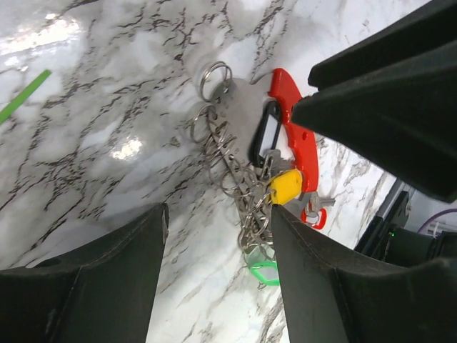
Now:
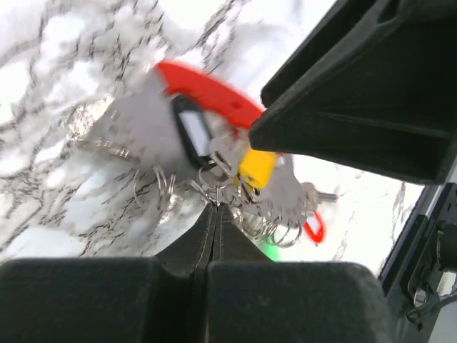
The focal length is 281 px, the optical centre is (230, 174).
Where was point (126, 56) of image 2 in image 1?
[189, 31]
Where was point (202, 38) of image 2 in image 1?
[260, 24]
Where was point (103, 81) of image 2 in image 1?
[163, 57]
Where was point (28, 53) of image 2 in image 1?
[89, 10]
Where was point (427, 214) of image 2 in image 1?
[383, 217]
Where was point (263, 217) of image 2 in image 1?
hidden
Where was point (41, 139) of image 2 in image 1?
[91, 119]
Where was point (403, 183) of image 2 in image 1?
[375, 189]
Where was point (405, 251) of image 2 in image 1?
[363, 248]
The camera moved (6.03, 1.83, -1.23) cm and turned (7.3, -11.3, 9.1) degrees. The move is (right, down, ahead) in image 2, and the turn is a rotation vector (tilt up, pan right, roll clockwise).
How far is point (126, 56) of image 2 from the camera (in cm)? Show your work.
Match in image 1: (189, 31)
Lens distortion: small
Without the rotation = (189, 31) rotated by (-7.3, 11.3, -9.1) degrees = (227, 79)
Parallax in x = 227 - 126 = 101 px
Pixels from centre = 227 - 230 = -3 px
Depth = (focal length * move right - pixels from centre * move ahead) / parallax = (281 * 6.03 - (-3) * (-1.23)) / 101 = (1694.43 - 3.69) / 101 = 1690.74 / 101 = 16.7 cm
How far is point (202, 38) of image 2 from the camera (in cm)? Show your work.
Match in image 1: (260, 24)
Lens distortion: small
Without the rotation = (260, 24) rotated by (-7.3, 11.3, -9.1) degrees = (293, 56)
Parallax in x = 293 - 202 = 91 px
Pixels from centre = 293 - 230 = 63 px
Depth = (focal length * move right - pixels from centre * move ahead) / parallax = (281 * 6.03 - 63 * (-1.23)) / 91 = (1694.43 - (-77.49)) / 91 = 1771.92 / 91 = 19.5 cm
